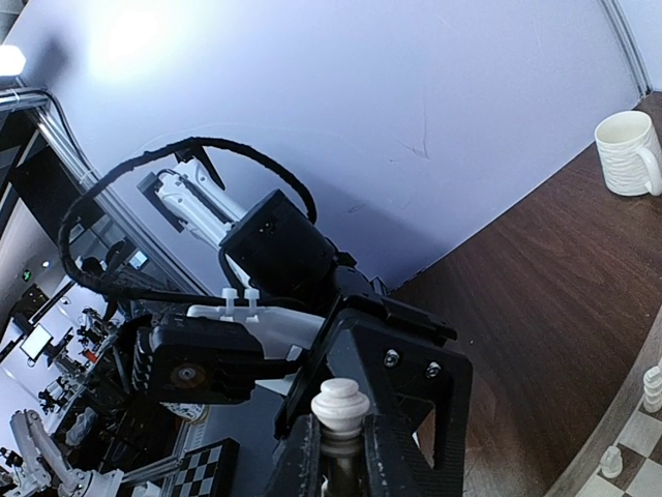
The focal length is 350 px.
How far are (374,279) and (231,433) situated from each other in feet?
1.339

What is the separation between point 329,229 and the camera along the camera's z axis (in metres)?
0.635

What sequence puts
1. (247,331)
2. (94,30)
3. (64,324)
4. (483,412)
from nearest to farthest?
(247,331) → (483,412) → (94,30) → (64,324)

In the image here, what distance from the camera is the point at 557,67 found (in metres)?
0.510

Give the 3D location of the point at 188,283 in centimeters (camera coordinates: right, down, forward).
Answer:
(-29.0, 7.4, 64.8)

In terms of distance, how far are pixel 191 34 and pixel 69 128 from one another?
311 millimetres

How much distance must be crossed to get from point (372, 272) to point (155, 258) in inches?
16.85

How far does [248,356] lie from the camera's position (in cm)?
14.2

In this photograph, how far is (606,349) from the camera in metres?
0.267

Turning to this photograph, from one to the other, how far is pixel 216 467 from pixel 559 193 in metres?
0.712

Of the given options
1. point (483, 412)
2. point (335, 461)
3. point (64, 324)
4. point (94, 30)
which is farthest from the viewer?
point (64, 324)

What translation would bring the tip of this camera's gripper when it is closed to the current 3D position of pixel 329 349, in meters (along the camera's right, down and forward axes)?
(-0.004, -0.010, 0.054)

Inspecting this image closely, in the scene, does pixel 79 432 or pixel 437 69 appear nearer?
pixel 437 69

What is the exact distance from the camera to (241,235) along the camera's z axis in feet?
0.676

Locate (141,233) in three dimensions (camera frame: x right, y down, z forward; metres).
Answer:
(-0.375, -0.023, 0.604)

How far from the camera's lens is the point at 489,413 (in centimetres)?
31.4

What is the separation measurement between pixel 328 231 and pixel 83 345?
11.159 feet

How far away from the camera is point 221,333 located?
0.445 feet

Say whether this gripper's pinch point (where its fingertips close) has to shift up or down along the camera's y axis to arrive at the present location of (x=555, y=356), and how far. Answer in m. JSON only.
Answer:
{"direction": "down", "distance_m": 0.062}

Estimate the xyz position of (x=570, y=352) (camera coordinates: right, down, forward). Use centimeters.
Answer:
(24.4, 11.1, 29.7)

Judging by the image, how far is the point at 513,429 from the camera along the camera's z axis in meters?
0.282

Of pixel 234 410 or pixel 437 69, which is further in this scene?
pixel 234 410

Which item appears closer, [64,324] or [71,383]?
[71,383]

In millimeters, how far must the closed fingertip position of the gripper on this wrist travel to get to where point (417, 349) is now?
61

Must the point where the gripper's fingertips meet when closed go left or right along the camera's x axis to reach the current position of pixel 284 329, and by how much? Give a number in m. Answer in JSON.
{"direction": "left", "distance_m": 0.027}

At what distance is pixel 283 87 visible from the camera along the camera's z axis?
528mm

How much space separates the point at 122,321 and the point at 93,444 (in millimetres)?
1297
